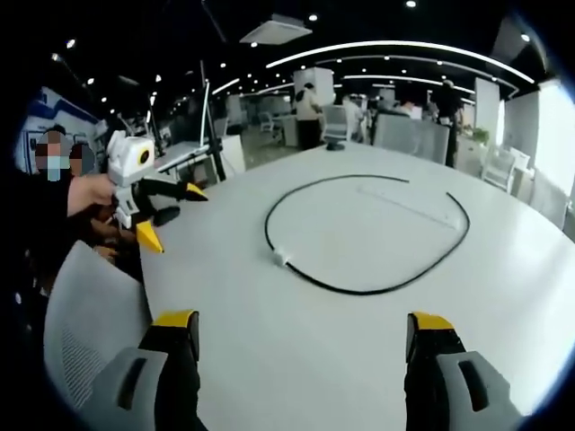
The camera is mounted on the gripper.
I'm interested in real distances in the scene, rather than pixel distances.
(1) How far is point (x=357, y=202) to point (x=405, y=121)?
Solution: 81.0 cm
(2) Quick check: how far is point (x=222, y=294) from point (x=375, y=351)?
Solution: 23.7 cm
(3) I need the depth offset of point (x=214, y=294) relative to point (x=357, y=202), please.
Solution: -19.5 cm
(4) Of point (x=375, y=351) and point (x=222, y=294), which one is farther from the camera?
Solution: point (x=222, y=294)
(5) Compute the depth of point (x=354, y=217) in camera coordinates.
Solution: 41.1 cm
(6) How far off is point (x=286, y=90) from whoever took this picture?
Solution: 472.2 cm
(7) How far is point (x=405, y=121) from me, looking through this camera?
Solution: 84.6 cm
